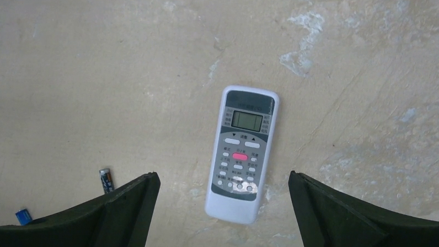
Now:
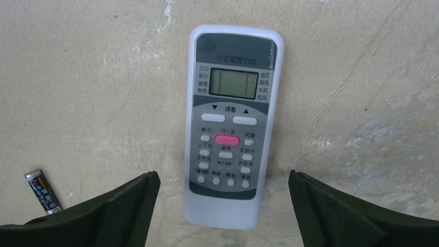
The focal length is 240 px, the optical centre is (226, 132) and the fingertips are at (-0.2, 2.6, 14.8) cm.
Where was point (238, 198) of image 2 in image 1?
[244, 199]
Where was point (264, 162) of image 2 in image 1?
[263, 174]
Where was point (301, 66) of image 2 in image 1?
[291, 114]
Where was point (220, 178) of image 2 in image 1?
[233, 183]
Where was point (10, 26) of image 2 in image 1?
[114, 76]
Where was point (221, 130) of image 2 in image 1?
[237, 150]
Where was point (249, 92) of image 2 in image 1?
[256, 127]
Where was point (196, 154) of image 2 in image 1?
[219, 164]
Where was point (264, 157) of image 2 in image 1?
[264, 170]
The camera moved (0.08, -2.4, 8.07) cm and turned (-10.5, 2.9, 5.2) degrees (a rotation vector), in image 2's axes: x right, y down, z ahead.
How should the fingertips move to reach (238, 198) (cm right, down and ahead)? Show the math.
Match in image 1: (244, 199)
Lens distortion: small
Corrected for the turn = (244, 199) rotated by (10.5, -2.9, -5.2) degrees = (235, 152)
Disparity in y = 152 - 198 = -46 px
Pixels from centre = 152 - 132 = 20 px
Depth = (focal length × move down - pixels from centre × move ahead) / disparity = (240 × (-2.4) - 20 × 8.07) / (-46) = (-576 - 161.4) / (-46) = -737.4 / (-46) = 16.0 cm
Right of the camera = (x - centre x) × depth / focal length = (238 - 226) × 16.0 / 240 = 0.8 cm
Down from the camera = (y - centre y) × depth / focal length = (198 - 132) × 16.0 / 240 = 4.4 cm
From the fingertips = (right, down, depth) - fingertips = (0.8, 4.4, 16.0) - (-0.2, 2.6, 14.8) = (1.0, 1.8, 1.2) cm
Is that point where the fingertips would close? no
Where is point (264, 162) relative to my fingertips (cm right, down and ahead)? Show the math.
Match in image 1: (263, 174)
Lens distortion: small
Corrected for the turn = (263, 174) rotated by (10.5, -2.9, -5.2) degrees = (252, 127)
Disparity in y = 127 - 162 = -35 px
Pixels from centre = 127 - 132 = -5 px
Depth = (focal length × move down - pixels from centre × move ahead) / disparity = (240 × (-2.4) - (-5) × 8.07) / (-35) = (-576 - (-40.35)) / (-35) = -535.65 / (-35) = 15.3 cm
Right of the camera = (x - centre x) × depth / focal length = (264 - 226) × 15.3 / 240 = 2.4 cm
Down from the camera = (y - centre y) × depth / focal length = (162 - 132) × 15.3 / 240 = 1.9 cm
From the fingertips = (right, down, depth) - fingertips = (2.4, 1.9, 15.3) - (-0.2, 2.6, 14.8) = (2.6, -0.7, 0.5) cm
Is that point where the fingertips would close? maybe
